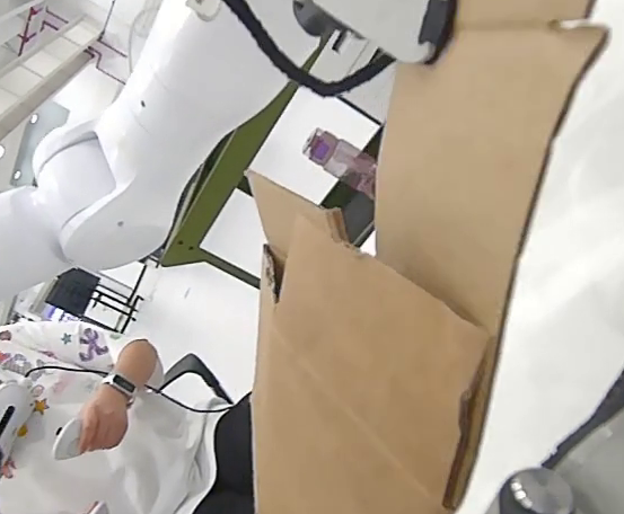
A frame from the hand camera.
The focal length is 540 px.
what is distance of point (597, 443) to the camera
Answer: It's about 80 millimeters away.
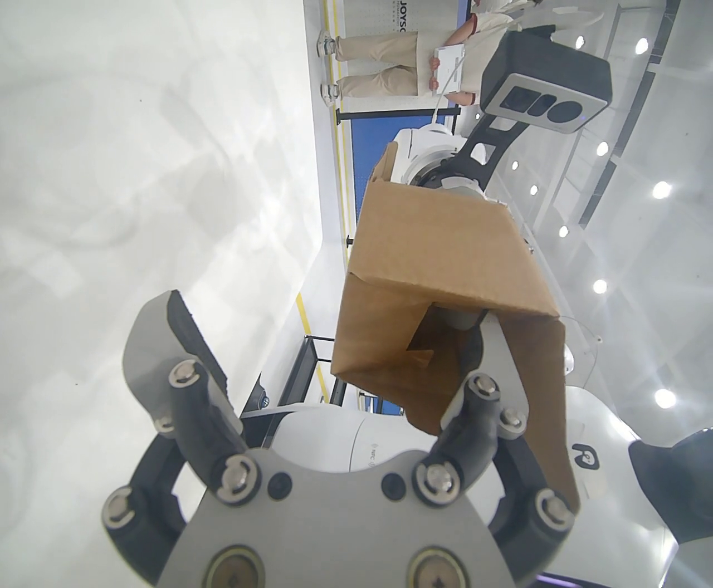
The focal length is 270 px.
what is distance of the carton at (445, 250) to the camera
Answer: It's about 113 millimeters away.
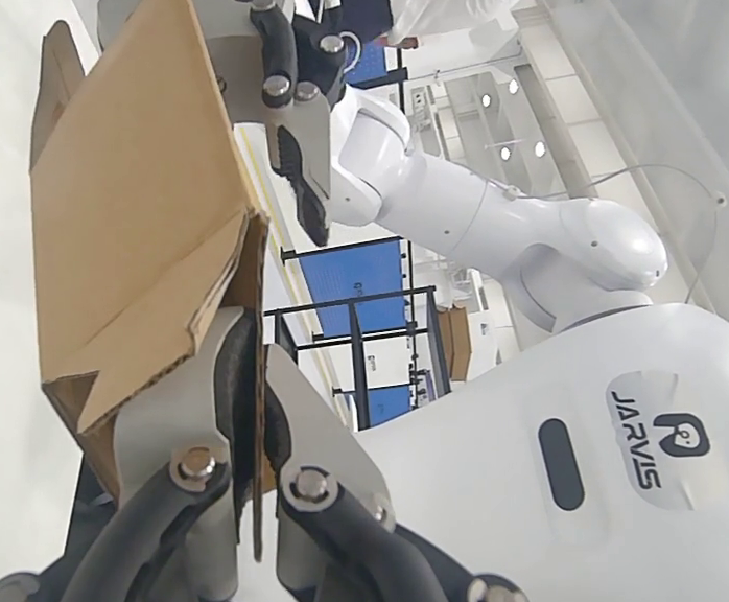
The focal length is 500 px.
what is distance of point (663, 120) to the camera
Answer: It's about 4830 millimeters away.
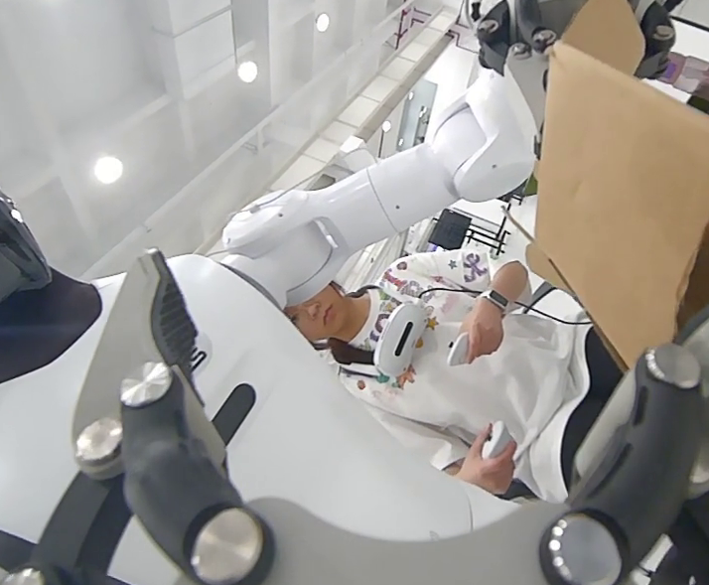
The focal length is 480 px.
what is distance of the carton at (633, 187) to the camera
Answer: It's about 109 millimeters away.
